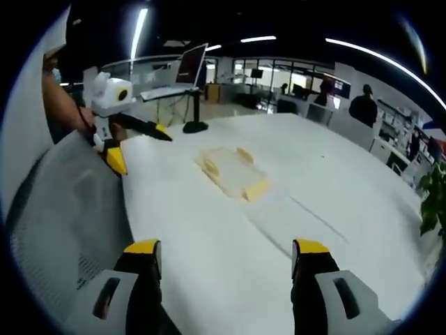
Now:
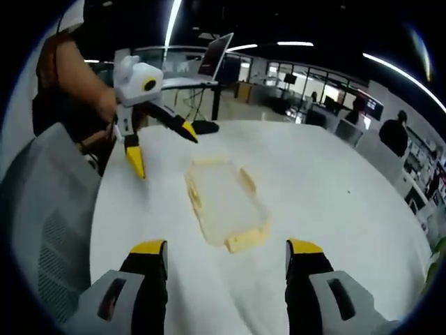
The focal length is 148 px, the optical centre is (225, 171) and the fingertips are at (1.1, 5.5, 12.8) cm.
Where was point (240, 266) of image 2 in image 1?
[257, 211]
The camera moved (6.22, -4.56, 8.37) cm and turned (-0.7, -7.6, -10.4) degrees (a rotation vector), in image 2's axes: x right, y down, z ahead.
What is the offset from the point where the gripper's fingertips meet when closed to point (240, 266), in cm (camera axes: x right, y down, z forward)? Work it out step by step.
In image 1: (257, 211)
Lens distortion: too large to triangulate
Depth by eye ≈ 16.2 cm
Right of the camera ≈ 1.9 cm
Down from the camera ≈ 12.2 cm
From the fingertips = (right, down, depth) − fingertips = (1.9, 12.2, 16.2) − (1.1, 5.5, 12.8) = (0.8, 6.7, 3.4) cm
Would closing now pinch that exact spot? no
